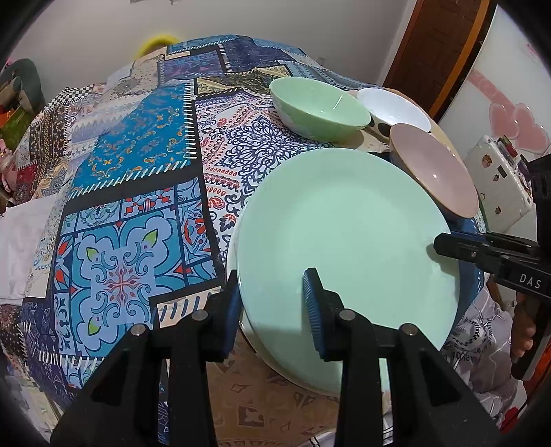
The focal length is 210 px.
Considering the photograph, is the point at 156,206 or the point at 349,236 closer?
the point at 349,236

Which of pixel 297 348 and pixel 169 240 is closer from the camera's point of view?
pixel 297 348

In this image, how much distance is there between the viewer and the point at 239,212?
18.2cm

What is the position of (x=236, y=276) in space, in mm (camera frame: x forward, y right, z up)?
(107, -21, -29)

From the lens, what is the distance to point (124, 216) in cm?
17.9

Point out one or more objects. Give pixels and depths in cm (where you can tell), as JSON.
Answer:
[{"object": "white plate", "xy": [231, 248]}, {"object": "wide pink bowl", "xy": [434, 172], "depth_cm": 24.7}, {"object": "green bowl", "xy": [320, 110], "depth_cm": 29.7}, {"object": "patterned tablecloth", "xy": [131, 206], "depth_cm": 18.6}, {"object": "white bowl", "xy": [396, 107], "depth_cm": 31.9}, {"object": "pale green plate", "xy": [344, 234], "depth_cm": 14.7}]

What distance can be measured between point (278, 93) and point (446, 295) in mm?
309

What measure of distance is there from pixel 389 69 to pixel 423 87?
0.47 metres

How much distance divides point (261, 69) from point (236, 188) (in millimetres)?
433

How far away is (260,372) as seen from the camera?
11.7 cm

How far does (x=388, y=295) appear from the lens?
13.0 centimetres

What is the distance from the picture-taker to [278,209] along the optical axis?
135 millimetres

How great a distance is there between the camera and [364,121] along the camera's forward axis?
9.60 inches

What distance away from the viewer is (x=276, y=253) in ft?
0.40

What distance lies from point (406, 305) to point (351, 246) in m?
0.07

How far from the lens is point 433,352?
0.156 feet

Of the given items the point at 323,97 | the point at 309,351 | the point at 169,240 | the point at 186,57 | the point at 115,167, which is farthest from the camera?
the point at 186,57

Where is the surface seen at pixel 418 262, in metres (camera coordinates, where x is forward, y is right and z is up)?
(0.146, 0.120, -0.034)
